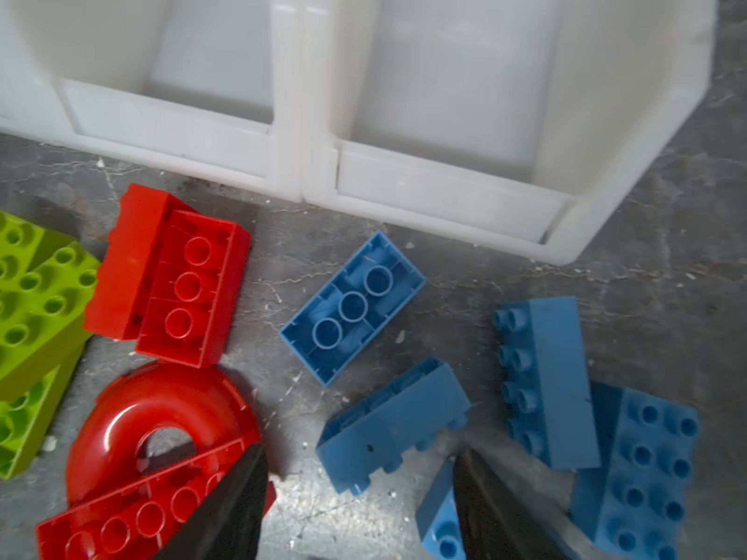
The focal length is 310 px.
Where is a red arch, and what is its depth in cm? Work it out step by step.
Location: (158, 422)
Opposite edges: (71, 448), (237, 390)
Size in pixels = sqrt((237 - 71)^2 + (448 - 390)^2) = 176 px
Physical size: about 8.0 cm
Distance from the camera = focal length * physical size / size in pixels = 310 * 8.0 / 176 = 14.1 cm
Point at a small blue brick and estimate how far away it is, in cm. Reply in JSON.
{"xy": [437, 524], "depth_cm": 13.5}
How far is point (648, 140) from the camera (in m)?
0.101
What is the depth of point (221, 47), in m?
0.178
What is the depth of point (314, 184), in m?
0.133
